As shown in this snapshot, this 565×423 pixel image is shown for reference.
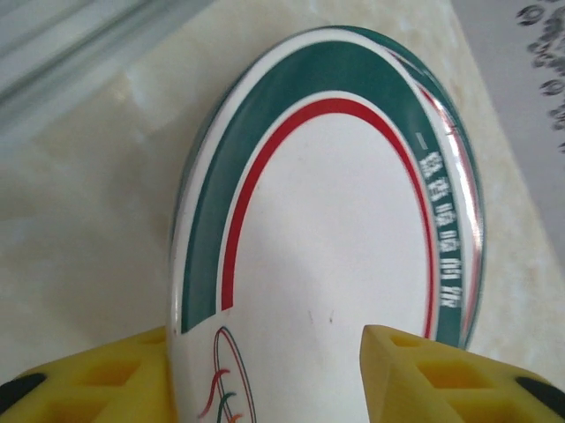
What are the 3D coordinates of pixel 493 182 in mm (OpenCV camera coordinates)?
(188, -27, 298)

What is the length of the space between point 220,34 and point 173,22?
0.066 ft

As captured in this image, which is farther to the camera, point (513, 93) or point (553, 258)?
point (553, 258)

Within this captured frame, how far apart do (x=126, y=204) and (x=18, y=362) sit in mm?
61

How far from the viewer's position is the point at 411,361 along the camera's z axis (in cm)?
7.0

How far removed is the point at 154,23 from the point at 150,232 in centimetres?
8.3

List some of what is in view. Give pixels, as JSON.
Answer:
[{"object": "green-banded plate", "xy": [353, 265]}]

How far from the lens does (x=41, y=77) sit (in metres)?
0.114

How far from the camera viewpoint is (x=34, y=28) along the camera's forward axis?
0.374ft

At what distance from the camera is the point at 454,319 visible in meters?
0.197

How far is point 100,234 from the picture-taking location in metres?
0.123

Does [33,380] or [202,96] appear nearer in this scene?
[33,380]

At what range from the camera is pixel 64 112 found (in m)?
0.118

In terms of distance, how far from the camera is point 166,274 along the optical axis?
137 millimetres

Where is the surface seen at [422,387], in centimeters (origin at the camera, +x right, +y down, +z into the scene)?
(2.6, 3.1, 6.1)

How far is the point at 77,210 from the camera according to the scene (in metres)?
0.119

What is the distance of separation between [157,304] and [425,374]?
100 millimetres

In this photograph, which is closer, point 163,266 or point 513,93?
point 163,266
